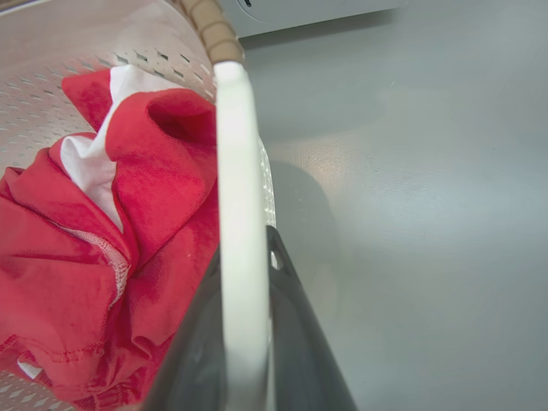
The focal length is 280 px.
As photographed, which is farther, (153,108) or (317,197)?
(317,197)

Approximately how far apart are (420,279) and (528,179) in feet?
0.322

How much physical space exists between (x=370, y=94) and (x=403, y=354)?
0.197 meters

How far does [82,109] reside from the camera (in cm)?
18.8

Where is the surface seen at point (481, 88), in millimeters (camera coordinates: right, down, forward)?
(147, -83, 210)

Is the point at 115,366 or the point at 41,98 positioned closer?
the point at 115,366

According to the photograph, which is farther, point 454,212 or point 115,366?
point 454,212

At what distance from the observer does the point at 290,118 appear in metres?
0.242

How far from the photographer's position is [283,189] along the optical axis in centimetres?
23.3

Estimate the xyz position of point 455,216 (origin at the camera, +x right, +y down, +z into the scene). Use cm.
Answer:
(12.9, 0.8, 20.5)

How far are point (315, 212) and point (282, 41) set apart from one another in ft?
0.495

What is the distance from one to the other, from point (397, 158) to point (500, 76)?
0.088 metres

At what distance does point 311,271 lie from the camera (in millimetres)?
221

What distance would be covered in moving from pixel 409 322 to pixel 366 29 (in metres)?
0.228

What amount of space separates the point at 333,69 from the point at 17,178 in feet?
0.796

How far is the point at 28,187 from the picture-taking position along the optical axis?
6.63 inches

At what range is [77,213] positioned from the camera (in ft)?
0.534

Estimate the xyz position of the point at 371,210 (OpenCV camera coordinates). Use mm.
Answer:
(74, 4, 220)

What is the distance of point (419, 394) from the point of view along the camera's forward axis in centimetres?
19.0

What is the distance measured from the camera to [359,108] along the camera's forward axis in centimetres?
23.2

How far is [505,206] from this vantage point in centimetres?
19.8
